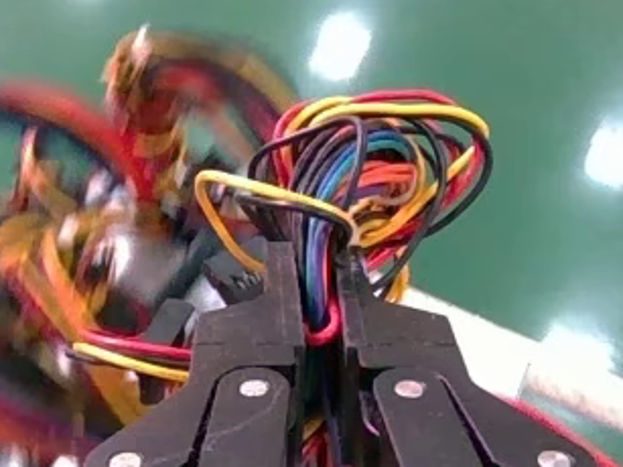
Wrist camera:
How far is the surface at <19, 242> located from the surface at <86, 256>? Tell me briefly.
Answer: Around 1.4 inches, point to point.
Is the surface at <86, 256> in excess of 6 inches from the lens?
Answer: yes
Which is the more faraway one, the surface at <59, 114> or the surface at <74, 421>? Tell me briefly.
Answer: My answer is the surface at <59, 114>.
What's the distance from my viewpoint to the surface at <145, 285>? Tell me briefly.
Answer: Maybe 15.7 inches.
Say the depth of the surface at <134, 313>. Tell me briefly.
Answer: 15.3 inches.
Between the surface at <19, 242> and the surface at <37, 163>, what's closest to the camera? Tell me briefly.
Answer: It's the surface at <19, 242>.
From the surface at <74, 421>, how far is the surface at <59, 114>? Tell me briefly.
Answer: Somewhere around 5.4 inches.
